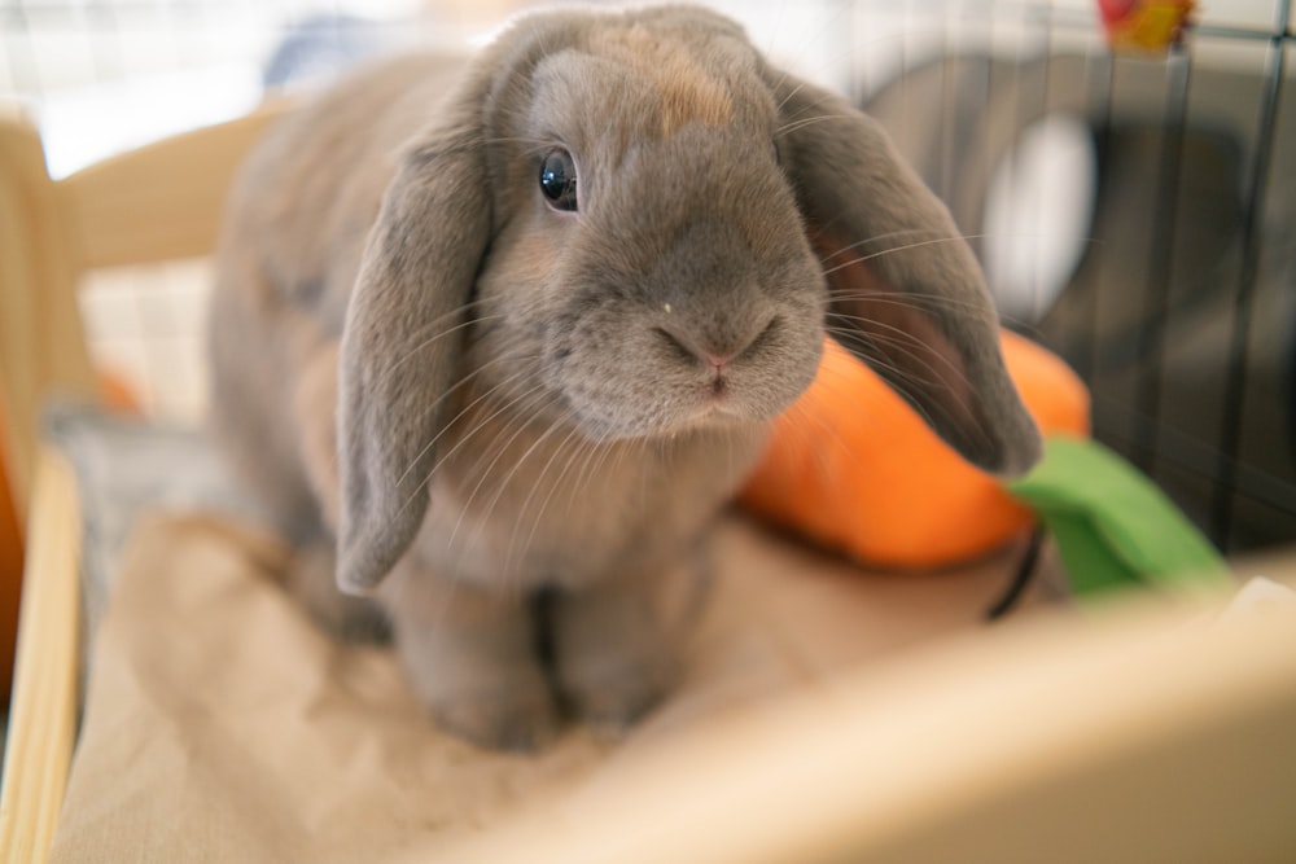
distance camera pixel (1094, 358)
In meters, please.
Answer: Looking through the camera, pixel (1094, 358) is about 0.573 m away.
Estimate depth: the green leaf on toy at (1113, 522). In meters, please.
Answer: The z-distance from the camera to the green leaf on toy at (1113, 522) is 0.384 m.
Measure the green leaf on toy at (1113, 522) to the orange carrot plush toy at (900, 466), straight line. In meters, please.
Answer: Between the green leaf on toy at (1113, 522) and the orange carrot plush toy at (900, 466), the distance is 0.067 m.
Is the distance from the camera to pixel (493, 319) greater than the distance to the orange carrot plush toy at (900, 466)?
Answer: no
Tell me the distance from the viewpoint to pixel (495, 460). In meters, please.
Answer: Measured from the camera, pixel (495, 460) is 0.327 m away.
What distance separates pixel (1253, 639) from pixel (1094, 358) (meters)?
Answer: Pixel (1253, 639) and pixel (1094, 358) are 0.399 m apart.
